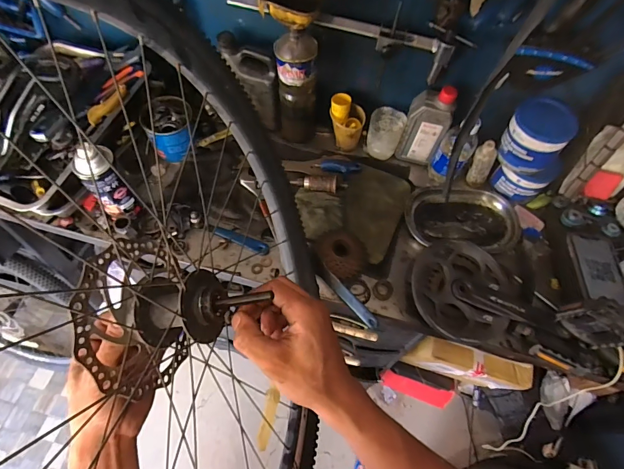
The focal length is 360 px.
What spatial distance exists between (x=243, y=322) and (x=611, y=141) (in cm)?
67.7

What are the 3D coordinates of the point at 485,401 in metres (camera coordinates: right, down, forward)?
(0.540, 0.519, 1.130)

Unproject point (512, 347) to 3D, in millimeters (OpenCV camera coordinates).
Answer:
(339, 191, 613)

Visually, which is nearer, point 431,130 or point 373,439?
point 373,439

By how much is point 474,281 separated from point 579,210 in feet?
0.918

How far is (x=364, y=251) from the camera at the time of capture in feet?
2.247

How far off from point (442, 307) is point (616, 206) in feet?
1.403

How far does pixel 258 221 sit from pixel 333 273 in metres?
0.194

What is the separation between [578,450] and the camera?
3.387 ft

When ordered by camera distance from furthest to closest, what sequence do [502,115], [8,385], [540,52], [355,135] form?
[8,385], [355,135], [502,115], [540,52]

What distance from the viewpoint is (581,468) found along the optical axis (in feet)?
3.307

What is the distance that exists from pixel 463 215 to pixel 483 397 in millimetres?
709

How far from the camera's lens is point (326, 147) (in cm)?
81.9

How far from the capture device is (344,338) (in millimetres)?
835

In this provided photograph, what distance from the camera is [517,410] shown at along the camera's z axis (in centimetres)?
105.7

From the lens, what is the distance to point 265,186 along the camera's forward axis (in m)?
0.566

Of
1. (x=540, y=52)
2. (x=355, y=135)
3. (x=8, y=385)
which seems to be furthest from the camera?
(x=8, y=385)

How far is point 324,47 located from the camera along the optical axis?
67.8 centimetres

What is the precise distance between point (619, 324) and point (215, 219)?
66.0cm

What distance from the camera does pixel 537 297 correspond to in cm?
65.3

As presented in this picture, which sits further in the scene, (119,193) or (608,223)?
(608,223)

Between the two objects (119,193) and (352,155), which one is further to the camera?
(352,155)

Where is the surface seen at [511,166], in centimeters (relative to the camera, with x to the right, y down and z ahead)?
(38.2, -13.0, 69.4)
